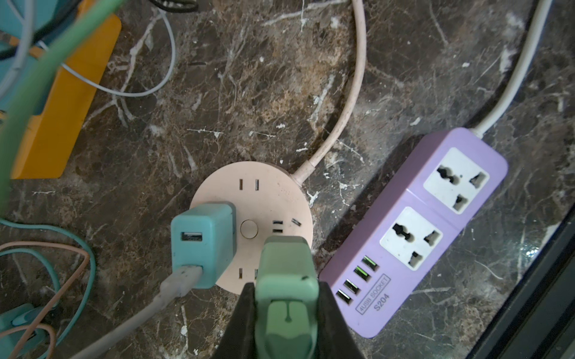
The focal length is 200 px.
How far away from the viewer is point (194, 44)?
180 mm

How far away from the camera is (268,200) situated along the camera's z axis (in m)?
0.153

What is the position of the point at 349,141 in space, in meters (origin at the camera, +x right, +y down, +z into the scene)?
(0.056, -0.031, 0.175)

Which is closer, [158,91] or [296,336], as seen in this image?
[296,336]

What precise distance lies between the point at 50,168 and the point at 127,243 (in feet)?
0.310

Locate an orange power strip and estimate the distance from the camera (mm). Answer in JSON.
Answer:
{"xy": [62, 102], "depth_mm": 170}

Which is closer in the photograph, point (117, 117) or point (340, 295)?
point (340, 295)

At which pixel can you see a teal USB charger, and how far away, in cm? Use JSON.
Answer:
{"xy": [202, 242], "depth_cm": 11.5}

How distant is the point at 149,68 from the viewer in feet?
0.606

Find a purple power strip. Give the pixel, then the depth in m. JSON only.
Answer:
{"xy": [420, 232], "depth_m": 0.146}

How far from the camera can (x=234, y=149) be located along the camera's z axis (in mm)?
183

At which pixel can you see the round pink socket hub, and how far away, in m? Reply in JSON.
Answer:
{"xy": [270, 192], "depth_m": 0.153}

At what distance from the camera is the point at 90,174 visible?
19.5cm

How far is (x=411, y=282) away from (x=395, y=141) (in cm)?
10.5

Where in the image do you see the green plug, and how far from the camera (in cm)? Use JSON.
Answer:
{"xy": [286, 273], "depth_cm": 7.5}

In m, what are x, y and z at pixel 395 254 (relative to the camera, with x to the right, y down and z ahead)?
(0.082, 0.052, 0.148)

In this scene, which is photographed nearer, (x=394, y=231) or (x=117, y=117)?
(x=394, y=231)

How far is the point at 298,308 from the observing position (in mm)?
71

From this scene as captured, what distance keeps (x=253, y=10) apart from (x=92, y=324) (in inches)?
12.81

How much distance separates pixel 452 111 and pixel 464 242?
0.105 metres

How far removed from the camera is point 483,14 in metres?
0.162

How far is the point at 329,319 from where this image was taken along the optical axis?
0.209 ft
